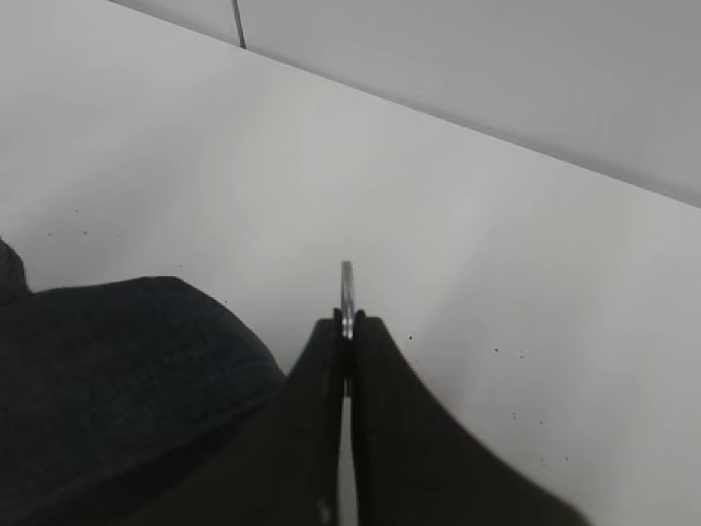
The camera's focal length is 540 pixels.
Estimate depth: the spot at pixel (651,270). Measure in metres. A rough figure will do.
0.34 metres
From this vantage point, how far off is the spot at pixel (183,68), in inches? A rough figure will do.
19 inches
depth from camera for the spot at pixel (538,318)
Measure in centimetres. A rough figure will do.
32 centimetres
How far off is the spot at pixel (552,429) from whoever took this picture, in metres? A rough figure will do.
0.29 metres
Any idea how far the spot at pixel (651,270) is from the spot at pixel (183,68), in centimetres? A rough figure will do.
41 centimetres
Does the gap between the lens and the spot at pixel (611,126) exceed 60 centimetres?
No
